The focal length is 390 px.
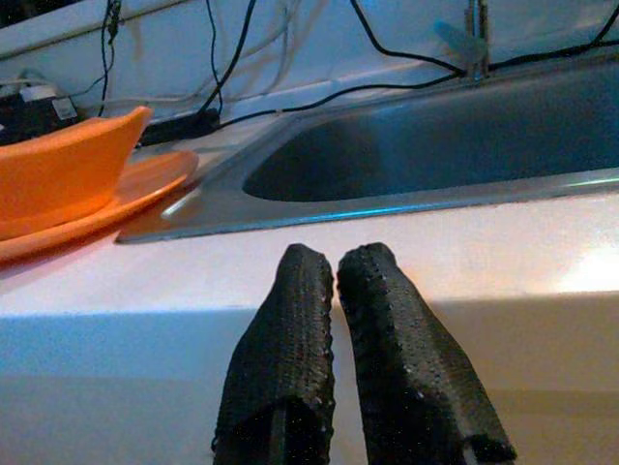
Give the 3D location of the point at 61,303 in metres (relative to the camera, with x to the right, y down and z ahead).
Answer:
(-0.111, 0.034, 0.176)

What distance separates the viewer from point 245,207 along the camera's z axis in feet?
0.779

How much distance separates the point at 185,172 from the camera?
11.64 inches

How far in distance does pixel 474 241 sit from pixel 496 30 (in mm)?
494

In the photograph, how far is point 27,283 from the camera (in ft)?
0.670

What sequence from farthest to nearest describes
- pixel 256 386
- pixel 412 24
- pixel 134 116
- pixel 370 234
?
pixel 412 24, pixel 134 116, pixel 370 234, pixel 256 386

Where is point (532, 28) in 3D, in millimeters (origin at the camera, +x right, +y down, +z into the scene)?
(292, -261, 507)

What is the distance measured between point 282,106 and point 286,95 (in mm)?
17

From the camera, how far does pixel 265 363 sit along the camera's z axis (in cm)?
6.3

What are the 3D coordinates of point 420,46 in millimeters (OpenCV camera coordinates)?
(152, -247, 529)

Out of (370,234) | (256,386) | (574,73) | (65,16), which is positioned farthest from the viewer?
(65,16)

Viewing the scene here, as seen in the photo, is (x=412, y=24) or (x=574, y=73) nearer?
(x=574, y=73)

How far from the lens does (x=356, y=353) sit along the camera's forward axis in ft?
0.263

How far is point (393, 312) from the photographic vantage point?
2.81 inches

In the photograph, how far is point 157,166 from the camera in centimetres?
33.4

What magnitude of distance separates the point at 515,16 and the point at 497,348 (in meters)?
0.537

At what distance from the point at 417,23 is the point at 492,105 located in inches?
6.20

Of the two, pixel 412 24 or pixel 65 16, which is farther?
pixel 65 16

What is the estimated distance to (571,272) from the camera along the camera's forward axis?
118 mm

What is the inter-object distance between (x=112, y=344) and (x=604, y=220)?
19.5 centimetres

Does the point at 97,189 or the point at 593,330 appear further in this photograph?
the point at 97,189

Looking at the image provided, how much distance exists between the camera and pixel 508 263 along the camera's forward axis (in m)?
0.128

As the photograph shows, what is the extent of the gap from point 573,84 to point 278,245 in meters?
0.437
